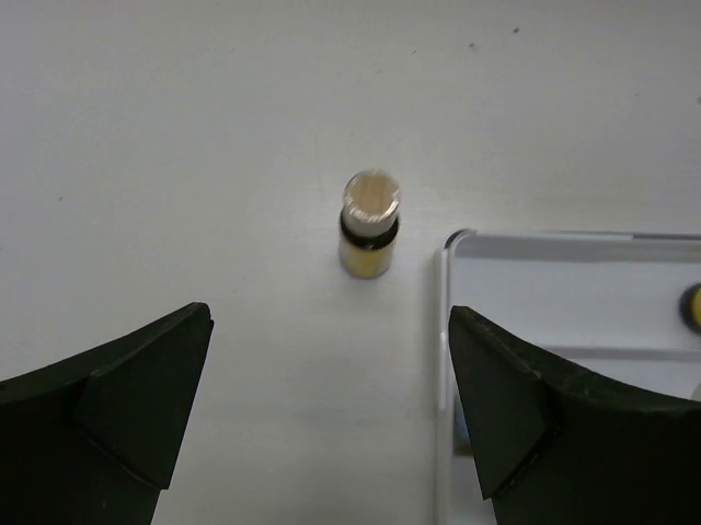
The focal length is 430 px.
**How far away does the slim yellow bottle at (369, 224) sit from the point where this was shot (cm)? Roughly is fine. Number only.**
22

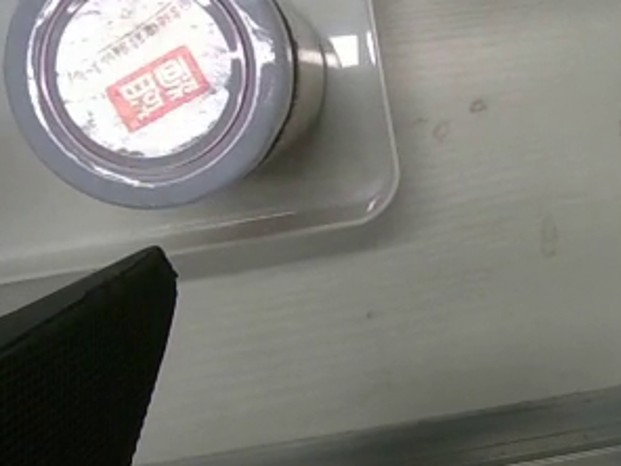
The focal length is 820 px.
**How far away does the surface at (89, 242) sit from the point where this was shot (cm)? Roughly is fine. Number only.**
29

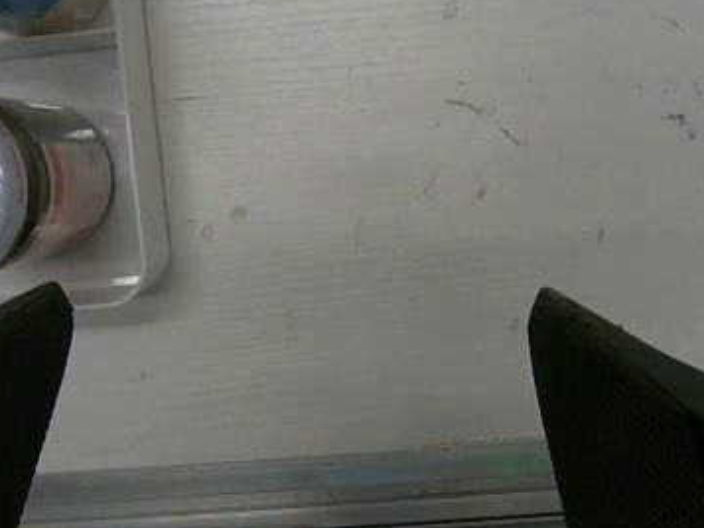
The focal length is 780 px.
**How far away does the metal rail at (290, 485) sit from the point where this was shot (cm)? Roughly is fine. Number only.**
34

